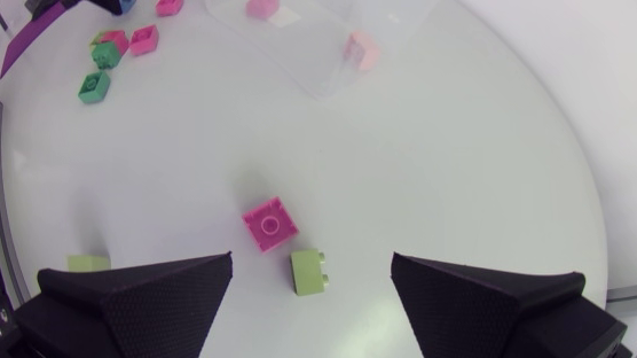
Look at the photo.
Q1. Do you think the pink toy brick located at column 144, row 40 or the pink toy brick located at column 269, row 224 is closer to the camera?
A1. the pink toy brick located at column 269, row 224

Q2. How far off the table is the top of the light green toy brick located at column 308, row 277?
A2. 3.2 cm

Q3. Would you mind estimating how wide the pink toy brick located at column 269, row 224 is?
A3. 3.0 cm

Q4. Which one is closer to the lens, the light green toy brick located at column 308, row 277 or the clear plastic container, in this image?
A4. the light green toy brick

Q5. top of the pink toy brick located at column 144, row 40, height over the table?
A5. 2.3 cm

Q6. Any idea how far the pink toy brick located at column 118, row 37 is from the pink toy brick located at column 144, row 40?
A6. 4.9 cm

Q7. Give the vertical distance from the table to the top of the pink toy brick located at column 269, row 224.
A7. 2.2 cm

